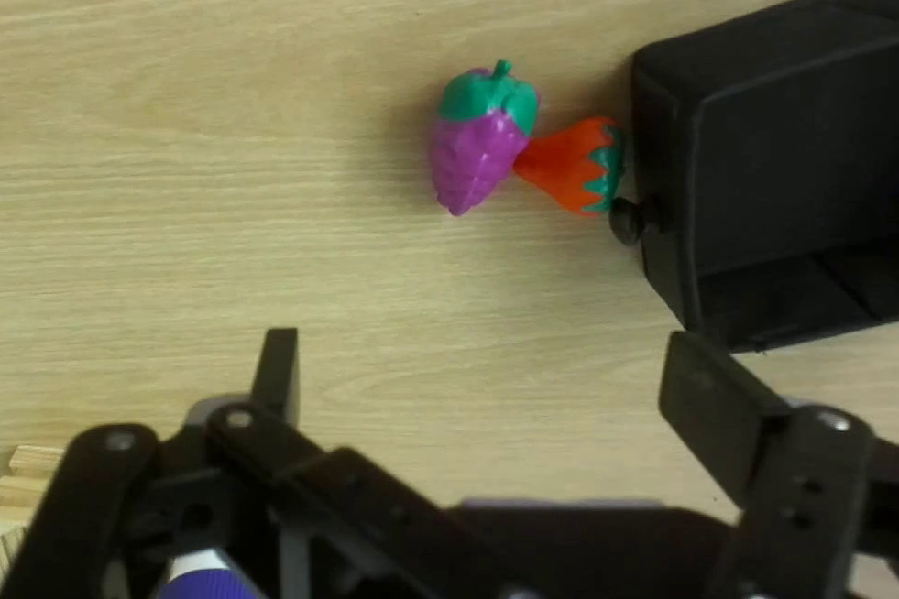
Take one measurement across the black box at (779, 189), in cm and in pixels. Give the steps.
Physical size ~ 15.5 cm
Endpoints: (779, 5), (779, 344)
Apparent size = 344 - 5 = 339 px
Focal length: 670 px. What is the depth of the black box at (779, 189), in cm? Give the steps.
Distance from the camera = focal length * physical size / apparent size = 670 * 15.5 / 339 = 30.6 cm
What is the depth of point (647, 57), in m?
0.301
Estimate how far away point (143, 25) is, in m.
0.306
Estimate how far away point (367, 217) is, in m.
0.361
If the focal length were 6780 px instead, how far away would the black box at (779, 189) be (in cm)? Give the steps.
Distance from the camera = focal length * physical size / apparent size = 6780 * 15.5 / 339 = 310.0 cm
